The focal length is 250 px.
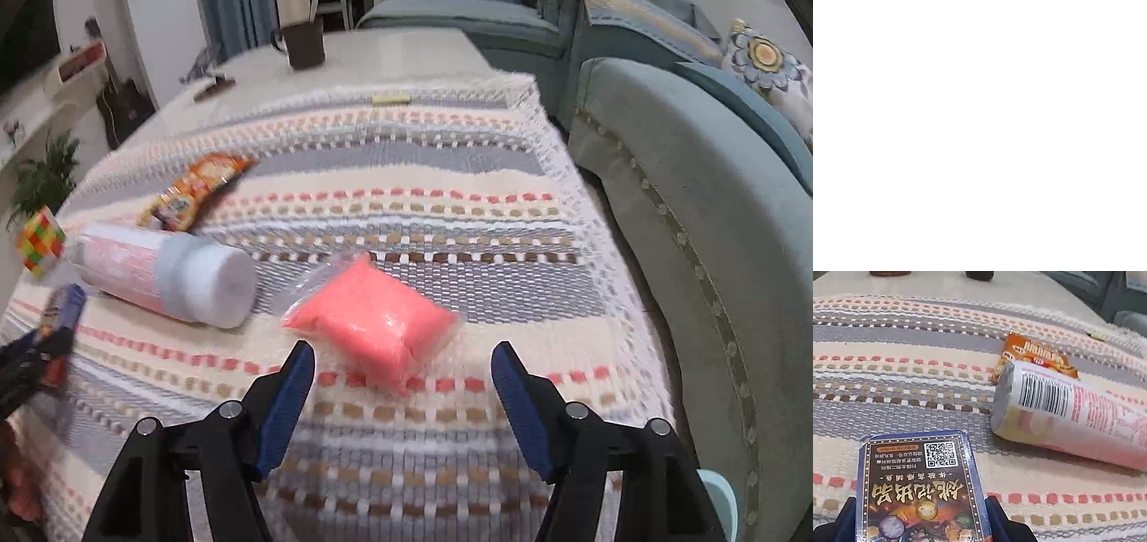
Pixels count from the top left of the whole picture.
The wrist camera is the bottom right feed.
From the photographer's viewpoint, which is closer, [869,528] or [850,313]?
[869,528]

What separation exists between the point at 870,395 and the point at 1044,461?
5.15 inches

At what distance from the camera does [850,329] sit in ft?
0.766

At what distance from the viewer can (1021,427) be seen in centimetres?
13.9

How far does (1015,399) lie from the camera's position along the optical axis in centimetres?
13.4

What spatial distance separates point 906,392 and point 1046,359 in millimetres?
153

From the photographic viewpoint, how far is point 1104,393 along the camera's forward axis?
0.154 m

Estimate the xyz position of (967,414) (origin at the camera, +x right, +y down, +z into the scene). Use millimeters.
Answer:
(-9, 5, 175)

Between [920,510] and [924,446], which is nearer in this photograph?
[920,510]

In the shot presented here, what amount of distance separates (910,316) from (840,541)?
0.260m

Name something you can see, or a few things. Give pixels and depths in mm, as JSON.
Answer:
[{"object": "printed card box", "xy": [923, 517], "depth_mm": 94}, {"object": "pink-labelled bottle", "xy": [1080, 415], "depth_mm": 139}, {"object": "orange snack wrapper", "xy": [1038, 356], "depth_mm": 257}]

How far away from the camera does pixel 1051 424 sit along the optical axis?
0.138 meters

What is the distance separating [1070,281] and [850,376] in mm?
1176

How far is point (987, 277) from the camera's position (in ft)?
1.701

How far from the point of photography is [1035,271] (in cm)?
86.5

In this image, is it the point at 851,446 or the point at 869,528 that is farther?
the point at 851,446

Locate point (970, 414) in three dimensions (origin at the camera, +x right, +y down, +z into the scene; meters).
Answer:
(-0.007, 0.006, 0.175)

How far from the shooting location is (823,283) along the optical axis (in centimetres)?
38.8
